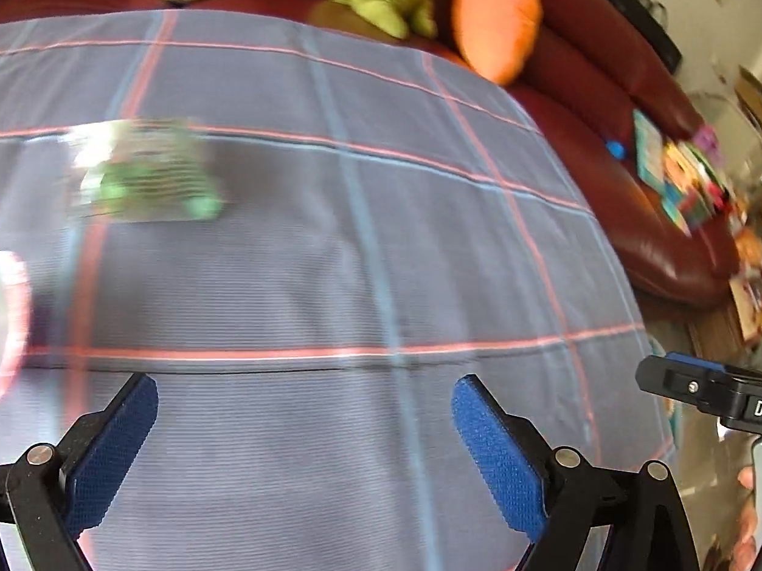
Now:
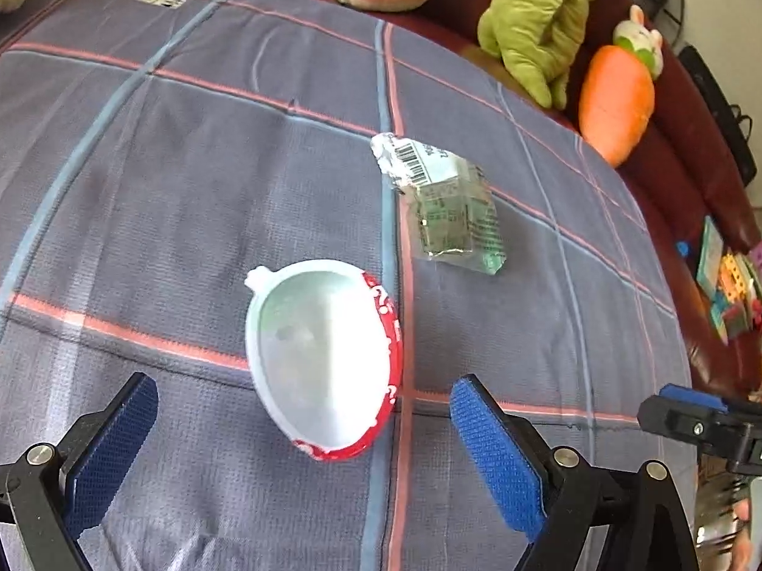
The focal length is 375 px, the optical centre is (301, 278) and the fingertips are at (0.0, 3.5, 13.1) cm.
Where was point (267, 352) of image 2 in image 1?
out of view
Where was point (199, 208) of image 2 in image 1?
out of view
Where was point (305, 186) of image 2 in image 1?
[26, 196]
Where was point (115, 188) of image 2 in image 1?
out of view
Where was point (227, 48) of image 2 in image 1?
out of view
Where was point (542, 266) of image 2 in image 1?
[299, 194]
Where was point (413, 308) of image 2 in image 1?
[96, 274]
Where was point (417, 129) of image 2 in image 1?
[152, 104]
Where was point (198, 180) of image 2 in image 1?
out of view
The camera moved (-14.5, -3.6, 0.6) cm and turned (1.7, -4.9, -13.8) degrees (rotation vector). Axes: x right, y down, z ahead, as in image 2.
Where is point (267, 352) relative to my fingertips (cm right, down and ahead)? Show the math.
In image 1: out of view, so can't triangulate
Depth ≈ 13.6 cm
Right of the camera = (x − centre x) × depth / focal length = (267 − 301) × 13.6 / 375 = -1.2 cm
Down from the camera = (y − centre y) × depth / focal length = (352 − 278) × 13.6 / 375 = 2.7 cm
Offset = (right, down, depth) − fingertips = (-1.2, 2.7, 13.6) − (0.0, 3.5, 13.1) = (-1.2, -0.8, 0.5) cm
Between the fingers? maybe
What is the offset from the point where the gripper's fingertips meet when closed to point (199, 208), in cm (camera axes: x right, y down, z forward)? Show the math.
In image 1: out of view, so can't triangulate
Depth ≈ 16.7 cm
Right of the camera ≈ -4.7 cm
Down from the camera ≈ -3.2 cm
Offset = (right, down, depth) − fingertips = (-4.7, -3.2, 16.7) − (0.0, 3.5, 13.1) = (-4.7, -6.7, 3.6) cm
Between the fingers? no
